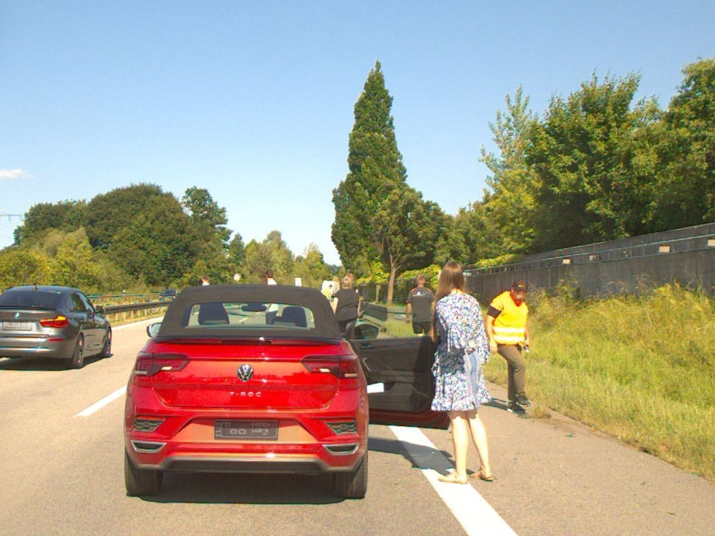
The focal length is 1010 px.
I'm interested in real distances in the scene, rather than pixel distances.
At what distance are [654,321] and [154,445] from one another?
1575 centimetres

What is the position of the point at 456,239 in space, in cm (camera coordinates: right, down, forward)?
(508, -142, 5241)

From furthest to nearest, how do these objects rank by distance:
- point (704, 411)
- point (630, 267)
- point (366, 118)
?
point (366, 118) > point (630, 267) > point (704, 411)

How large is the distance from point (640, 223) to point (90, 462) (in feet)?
77.4

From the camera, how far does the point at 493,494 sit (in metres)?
7.70

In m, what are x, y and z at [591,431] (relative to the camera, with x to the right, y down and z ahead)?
(2.58, 1.73, 11.30)

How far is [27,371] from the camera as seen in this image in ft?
57.4

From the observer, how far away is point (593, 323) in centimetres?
2403

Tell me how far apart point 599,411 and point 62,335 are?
31.7ft

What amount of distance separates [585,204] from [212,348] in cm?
2675

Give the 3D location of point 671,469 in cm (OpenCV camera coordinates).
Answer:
(275, 169, 900)

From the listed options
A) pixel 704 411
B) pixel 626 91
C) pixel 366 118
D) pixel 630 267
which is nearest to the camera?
pixel 704 411

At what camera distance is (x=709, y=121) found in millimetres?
22120

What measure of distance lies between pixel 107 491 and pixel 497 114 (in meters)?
38.5

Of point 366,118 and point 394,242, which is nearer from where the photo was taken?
point 394,242

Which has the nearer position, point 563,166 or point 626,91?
point 626,91

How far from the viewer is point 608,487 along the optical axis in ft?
26.4

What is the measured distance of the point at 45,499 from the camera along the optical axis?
7055 millimetres

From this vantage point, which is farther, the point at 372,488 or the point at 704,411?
the point at 704,411

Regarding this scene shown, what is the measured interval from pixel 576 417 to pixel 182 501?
6.96 meters

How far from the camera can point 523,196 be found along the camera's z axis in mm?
39916

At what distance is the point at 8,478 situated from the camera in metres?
7.89

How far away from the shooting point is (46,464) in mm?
8519
